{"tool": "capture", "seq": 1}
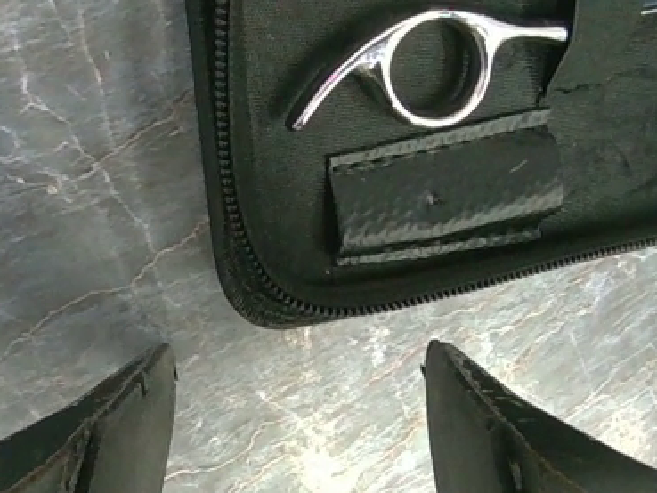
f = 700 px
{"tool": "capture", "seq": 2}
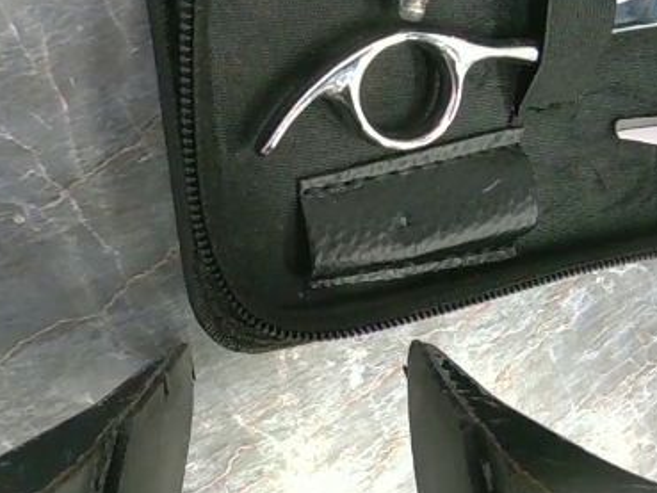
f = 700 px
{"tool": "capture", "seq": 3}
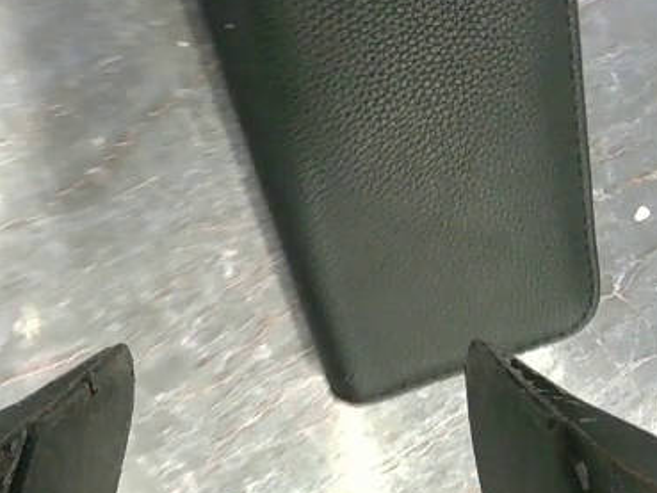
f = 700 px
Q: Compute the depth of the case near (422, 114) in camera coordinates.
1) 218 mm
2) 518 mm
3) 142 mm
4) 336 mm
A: 1)
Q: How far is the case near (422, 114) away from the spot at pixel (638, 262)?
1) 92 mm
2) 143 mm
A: 2)
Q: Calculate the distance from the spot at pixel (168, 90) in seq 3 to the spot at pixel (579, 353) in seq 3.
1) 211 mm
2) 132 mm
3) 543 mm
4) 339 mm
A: 1)
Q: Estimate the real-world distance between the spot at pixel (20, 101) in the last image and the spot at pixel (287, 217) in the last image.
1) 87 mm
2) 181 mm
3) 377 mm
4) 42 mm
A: 1)
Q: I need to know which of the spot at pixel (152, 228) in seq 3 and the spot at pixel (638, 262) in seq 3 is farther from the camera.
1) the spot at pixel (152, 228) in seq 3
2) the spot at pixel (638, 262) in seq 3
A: 2)
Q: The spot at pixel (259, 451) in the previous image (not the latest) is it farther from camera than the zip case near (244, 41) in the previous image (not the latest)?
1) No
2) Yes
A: 2)
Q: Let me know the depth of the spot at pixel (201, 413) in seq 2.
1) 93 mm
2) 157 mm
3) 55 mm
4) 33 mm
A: 2)
